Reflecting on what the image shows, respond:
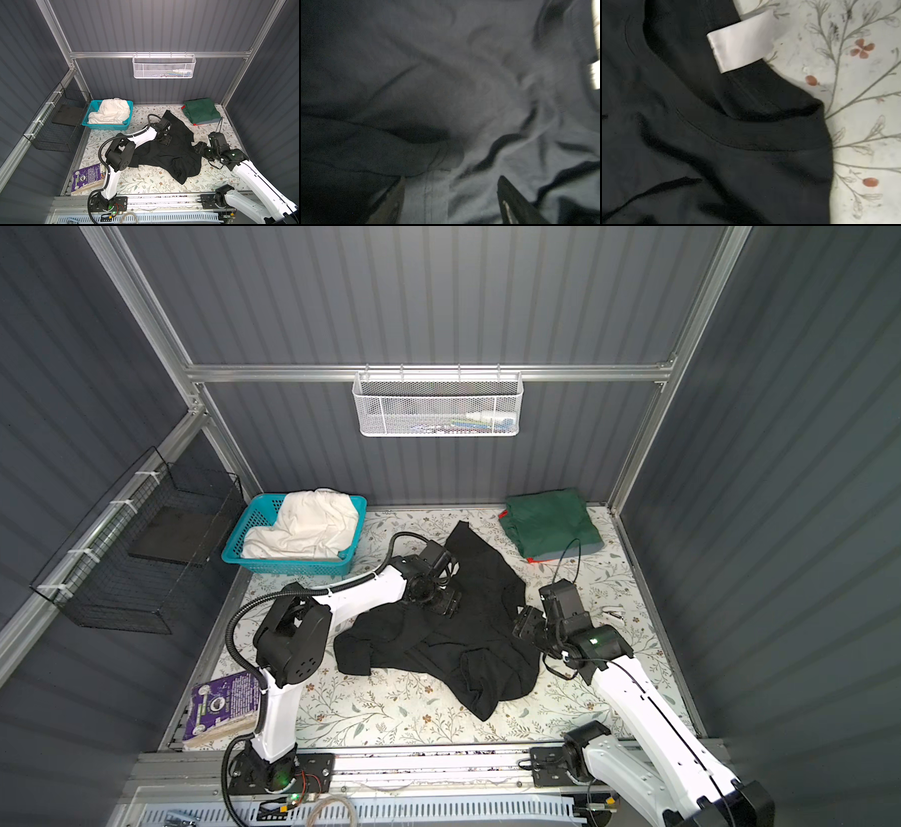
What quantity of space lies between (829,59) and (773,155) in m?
0.070

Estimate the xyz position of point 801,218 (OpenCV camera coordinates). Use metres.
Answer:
(0.031, 0.068, 0.209)

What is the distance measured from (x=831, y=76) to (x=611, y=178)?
7.77 inches

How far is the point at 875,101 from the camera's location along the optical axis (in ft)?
0.701

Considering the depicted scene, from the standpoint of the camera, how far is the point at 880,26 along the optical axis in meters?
0.216

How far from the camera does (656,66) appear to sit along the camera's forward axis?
0.779 ft

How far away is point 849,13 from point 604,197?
0.239m

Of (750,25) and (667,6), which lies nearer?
(750,25)

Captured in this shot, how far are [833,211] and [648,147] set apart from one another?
0.478 feet

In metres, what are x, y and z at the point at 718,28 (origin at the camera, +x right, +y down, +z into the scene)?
(-0.028, -0.061, 0.233)

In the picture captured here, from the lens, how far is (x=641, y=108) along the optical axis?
24.3 cm

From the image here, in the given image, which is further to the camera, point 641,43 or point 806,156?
point 641,43

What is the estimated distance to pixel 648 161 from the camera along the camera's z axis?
238mm

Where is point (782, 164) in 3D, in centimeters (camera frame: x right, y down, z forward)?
(1.9, 3.4, 21.3)

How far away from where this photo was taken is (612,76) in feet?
0.822

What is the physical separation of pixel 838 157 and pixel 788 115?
4.1cm

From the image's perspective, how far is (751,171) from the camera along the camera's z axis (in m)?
0.223

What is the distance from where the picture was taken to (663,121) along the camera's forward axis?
0.240 m

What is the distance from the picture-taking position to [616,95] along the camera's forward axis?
0.248 m

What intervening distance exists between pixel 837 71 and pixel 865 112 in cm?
3.0
